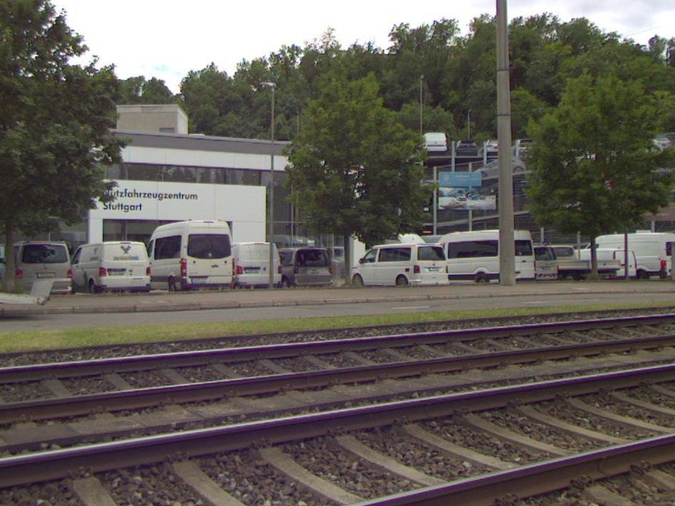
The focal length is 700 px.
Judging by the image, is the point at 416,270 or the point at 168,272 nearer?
the point at 168,272

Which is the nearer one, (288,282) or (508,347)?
(508,347)

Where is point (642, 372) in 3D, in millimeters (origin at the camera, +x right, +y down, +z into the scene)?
(3095, 1174, 7865)

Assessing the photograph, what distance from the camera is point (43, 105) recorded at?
18254 millimetres

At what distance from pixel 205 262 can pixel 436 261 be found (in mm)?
10723

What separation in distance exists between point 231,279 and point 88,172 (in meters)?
7.05

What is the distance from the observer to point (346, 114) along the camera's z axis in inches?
935

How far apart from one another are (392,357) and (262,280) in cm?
1587

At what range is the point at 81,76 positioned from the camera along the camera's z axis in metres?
17.7

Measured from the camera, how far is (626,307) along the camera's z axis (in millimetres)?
14658

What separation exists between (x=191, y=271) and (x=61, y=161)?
6435mm

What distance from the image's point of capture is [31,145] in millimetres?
16781

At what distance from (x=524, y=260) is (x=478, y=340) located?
70.5ft

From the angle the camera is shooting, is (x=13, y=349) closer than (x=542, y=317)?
Yes

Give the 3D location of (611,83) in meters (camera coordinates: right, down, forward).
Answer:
(11.17, -6.79, 31.04)

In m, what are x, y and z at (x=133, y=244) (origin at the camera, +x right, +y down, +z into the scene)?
(-6.85, -0.26, 22.93)

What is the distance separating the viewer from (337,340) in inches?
373

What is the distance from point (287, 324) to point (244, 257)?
49.4ft

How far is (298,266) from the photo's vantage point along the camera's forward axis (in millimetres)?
26705

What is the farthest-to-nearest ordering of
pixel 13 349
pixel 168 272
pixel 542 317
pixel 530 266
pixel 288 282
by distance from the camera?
pixel 530 266, pixel 168 272, pixel 288 282, pixel 542 317, pixel 13 349

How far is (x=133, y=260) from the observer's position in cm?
2282

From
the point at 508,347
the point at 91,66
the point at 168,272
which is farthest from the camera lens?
the point at 168,272

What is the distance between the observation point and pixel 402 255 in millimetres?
29679
